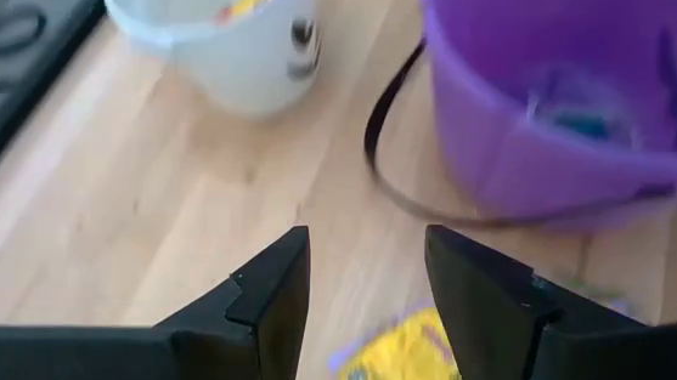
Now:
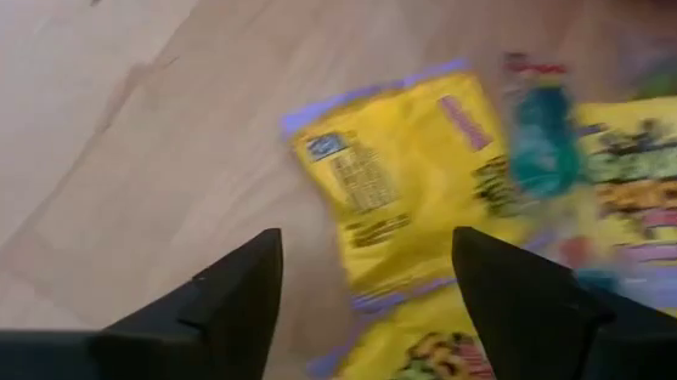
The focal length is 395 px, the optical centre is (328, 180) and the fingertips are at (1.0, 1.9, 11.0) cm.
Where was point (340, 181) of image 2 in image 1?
out of view
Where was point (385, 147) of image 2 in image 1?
[392, 373]
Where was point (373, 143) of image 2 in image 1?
[384, 371]
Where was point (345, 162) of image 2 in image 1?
out of view
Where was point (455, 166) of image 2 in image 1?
[437, 379]
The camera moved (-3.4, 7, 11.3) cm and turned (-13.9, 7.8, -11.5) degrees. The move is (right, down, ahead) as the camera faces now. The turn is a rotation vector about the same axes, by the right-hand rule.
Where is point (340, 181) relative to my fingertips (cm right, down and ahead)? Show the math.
In image 1: out of view, so can't triangulate
Depth by eye ~ 14.3 cm
Right of the camera = (x - centre x) * depth / focal length = (340 - 328) * 14.3 / 395 = 0.4 cm
Down from the camera = (y - centre y) * depth / focal length = (181 - 180) * 14.3 / 395 = 0.0 cm
From the fingertips = (right, down, depth) - fingertips = (0.4, 0.0, 14.3) - (1.0, 1.9, 11.0) = (-0.6, -1.9, 3.3) cm
Is that point where the fingertips would close? no
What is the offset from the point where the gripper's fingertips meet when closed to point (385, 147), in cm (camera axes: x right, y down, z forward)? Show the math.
In image 1: (392, 373)
Lens distortion: small
Without the rotation = (392, 373) rotated by (13.9, -7.8, 11.5) degrees = (308, 267)
Disparity in y = 267 - 147 = 120 px
Pixels from centre = 267 - 180 = 87 px
Depth = (focal length * move down - pixels from centre * move ahead) / disparity = (395 * 7 - 87 * 11.3) / 120 = (2765 - 983.1) / 120 = 1781.9 / 120 = 14.8 cm
Right of the camera = (x - centre x) * depth / focal length = (385 - 328) * 14.8 / 395 = 2.1 cm
Down from the camera = (y - centre y) * depth / focal length = (147 - 180) * 14.8 / 395 = -1.2 cm
From the fingertips = (right, down, depth) - fingertips = (2.1, -1.2, 14.8) - (1.0, 1.9, 11.0) = (1.1, -3.1, 3.8) cm
Is that point where the fingertips would close? no
